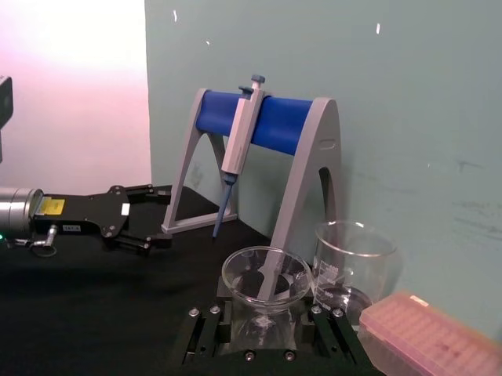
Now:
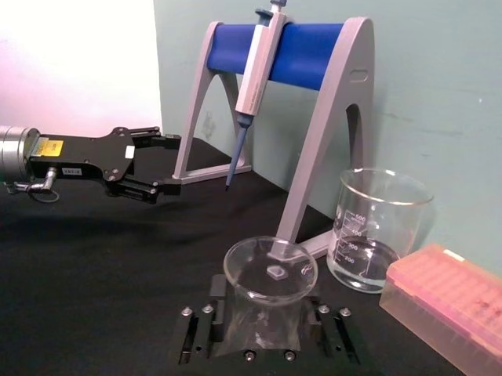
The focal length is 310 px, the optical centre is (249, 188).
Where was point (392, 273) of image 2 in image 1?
[364, 319]
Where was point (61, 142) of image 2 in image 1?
[63, 201]
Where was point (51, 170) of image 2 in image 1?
[52, 227]
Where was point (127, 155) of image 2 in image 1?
[123, 212]
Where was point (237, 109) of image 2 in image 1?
[223, 168]
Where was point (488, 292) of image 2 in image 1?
[448, 335]
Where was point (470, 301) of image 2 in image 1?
[432, 345]
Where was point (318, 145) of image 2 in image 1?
[294, 203]
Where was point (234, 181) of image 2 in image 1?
[220, 232]
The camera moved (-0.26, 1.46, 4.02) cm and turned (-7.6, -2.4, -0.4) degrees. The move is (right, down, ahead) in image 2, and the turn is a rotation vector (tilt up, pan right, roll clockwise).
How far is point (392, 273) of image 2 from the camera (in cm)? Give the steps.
Match in image 1: (364, 319)
Lens distortion: small
Corrected for the turn = (364, 319) rotated by (7.6, 2.4, 0.4) degrees = (373, 275)
Disparity in x = 373 - 392 = -19 px
Pixels from centre = 373 - 249 = 124 px
Depth = (focal length × move right - pixels from centre × move ahead) / disparity = (310 × (-0.26) - 124 × 4.02) / (-19) = (-80.6 - 498.48) / (-19) = -579.08 / (-19) = 30.5 cm
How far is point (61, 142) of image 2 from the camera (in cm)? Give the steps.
Match in image 1: (63, 201)
Lens distortion: small
Corrected for the turn = (63, 201) rotated by (7.6, 2.4, 0.4) degrees = (80, 159)
Disparity in x = 80 - 61 = 19 px
Pixels from centre = 80 - 249 = -169 px
Depth = (focal length × move right - pixels from centre × move ahead) / disparity = (310 × (-0.26) - (-169) × 4.02) / 19 = (-80.6 - (-679.38)) / 19 = 598.78 / 19 = 31.5 cm
